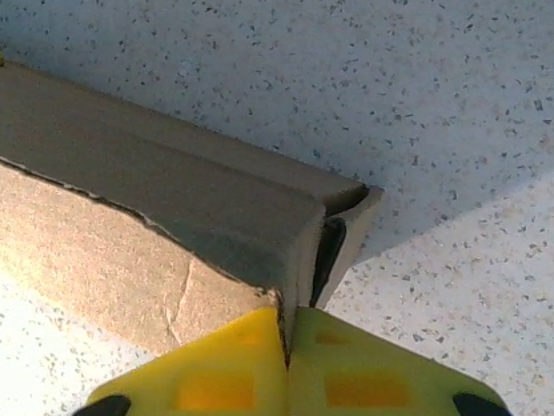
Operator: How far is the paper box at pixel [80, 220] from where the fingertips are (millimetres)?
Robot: roughly 46mm
